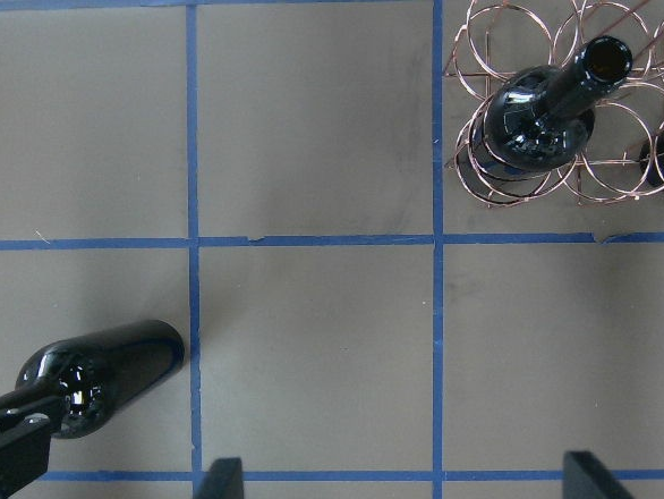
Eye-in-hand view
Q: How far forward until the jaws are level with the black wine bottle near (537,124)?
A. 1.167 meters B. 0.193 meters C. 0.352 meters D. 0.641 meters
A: B.
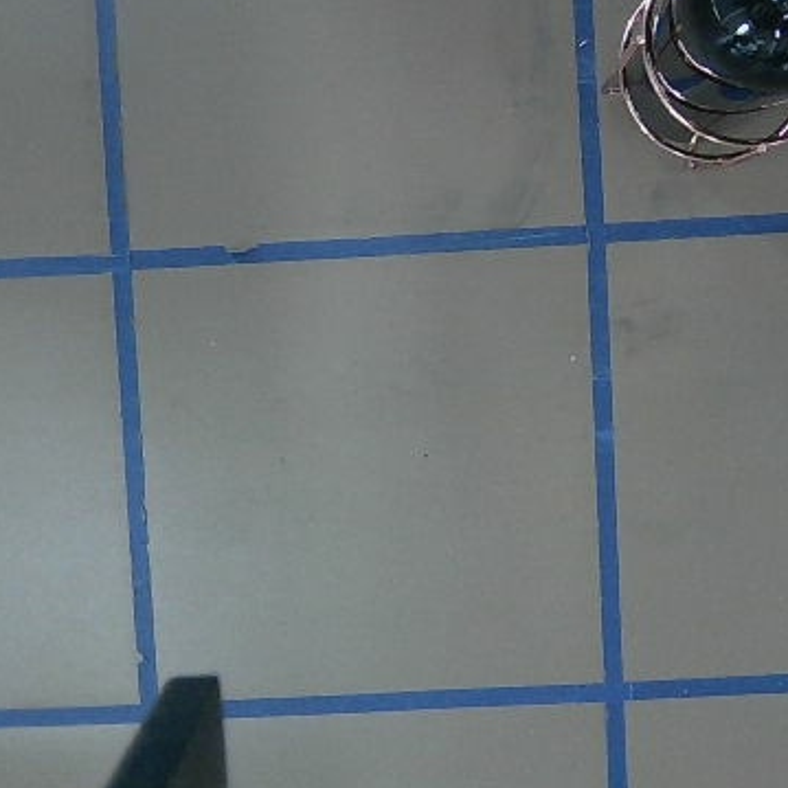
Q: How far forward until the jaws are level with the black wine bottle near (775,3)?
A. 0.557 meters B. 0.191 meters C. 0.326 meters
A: B.
